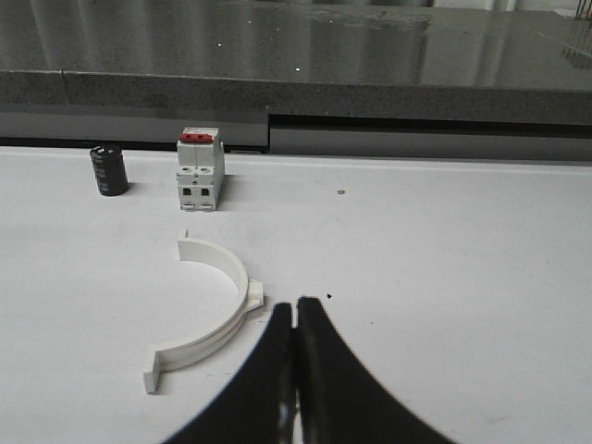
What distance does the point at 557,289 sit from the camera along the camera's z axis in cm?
37.8

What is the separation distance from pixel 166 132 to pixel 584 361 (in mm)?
473

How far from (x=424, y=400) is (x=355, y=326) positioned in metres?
0.070

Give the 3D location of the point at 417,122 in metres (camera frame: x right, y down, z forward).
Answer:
(0.152, -0.108, 0.556)

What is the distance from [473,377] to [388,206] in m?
0.215

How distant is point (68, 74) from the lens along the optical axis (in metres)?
0.515

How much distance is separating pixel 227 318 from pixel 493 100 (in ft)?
1.301

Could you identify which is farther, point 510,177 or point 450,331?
point 510,177

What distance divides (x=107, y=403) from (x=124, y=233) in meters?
0.184

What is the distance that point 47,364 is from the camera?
0.983 feet

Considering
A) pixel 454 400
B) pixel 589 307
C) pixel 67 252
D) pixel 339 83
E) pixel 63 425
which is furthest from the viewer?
pixel 339 83

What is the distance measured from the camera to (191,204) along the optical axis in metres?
0.459

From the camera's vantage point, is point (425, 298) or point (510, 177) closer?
point (425, 298)

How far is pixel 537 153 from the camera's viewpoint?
1.874 ft

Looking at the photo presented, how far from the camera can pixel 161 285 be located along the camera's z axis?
369 mm

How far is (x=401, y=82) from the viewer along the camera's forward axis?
52.5 centimetres

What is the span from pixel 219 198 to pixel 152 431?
0.264 metres

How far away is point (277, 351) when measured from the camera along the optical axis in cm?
8.7

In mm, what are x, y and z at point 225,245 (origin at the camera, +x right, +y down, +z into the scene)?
(-62, 31, 416)

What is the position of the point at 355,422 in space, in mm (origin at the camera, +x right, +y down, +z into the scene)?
(9, 30, 65)

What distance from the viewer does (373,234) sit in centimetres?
43.8

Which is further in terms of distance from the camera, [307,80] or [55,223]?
[307,80]

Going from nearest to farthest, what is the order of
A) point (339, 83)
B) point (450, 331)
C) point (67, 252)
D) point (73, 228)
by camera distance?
point (450, 331)
point (67, 252)
point (73, 228)
point (339, 83)
